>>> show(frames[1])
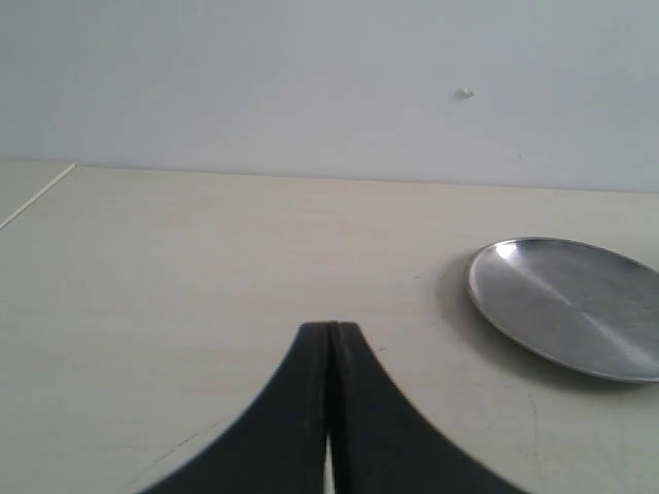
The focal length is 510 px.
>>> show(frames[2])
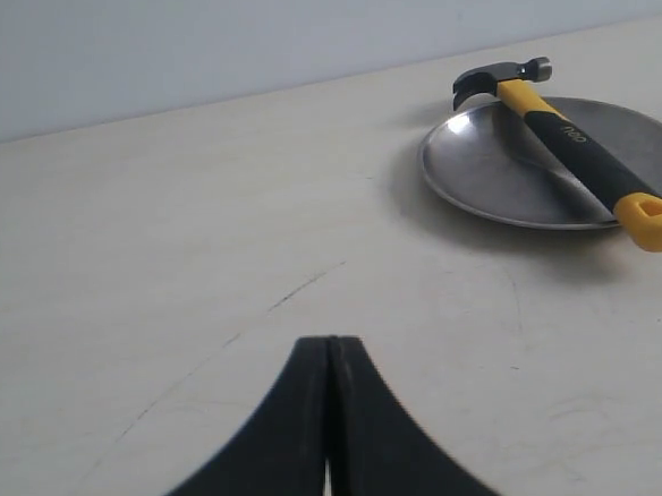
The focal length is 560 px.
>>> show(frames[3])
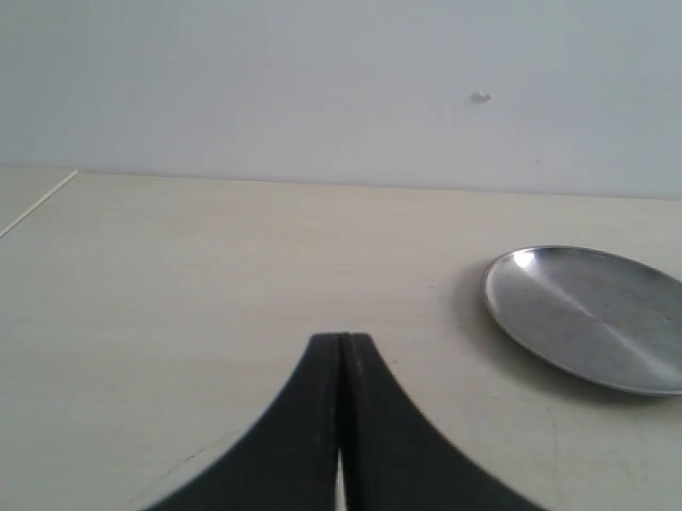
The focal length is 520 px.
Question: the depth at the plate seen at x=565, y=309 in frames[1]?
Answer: Depth: 460 mm.

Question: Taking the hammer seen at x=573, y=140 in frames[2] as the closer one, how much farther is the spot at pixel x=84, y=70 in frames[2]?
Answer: My estimate is 204 mm.

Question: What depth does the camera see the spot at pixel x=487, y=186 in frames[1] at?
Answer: 700 mm, roughly.

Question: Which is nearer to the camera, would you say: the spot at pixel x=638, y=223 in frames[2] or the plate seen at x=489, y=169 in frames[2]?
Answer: The nearer one is the spot at pixel x=638, y=223 in frames[2].

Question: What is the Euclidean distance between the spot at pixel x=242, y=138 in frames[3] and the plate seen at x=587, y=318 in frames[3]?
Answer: My estimate is 447 mm.

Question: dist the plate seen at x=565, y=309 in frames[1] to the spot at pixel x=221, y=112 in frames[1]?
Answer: About 460 mm apart.

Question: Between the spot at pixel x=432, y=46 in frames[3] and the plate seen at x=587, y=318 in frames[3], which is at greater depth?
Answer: The spot at pixel x=432, y=46 in frames[3] is more distant.

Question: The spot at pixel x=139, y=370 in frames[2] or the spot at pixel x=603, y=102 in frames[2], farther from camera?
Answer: It's the spot at pixel x=603, y=102 in frames[2].

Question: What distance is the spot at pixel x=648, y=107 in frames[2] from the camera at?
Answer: 510 mm, roughly.

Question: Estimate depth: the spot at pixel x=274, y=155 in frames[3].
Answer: That's 687 mm.

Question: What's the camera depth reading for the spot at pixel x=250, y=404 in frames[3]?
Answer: Maybe 363 mm.

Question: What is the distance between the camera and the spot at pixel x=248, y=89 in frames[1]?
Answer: Estimated at 640 mm.

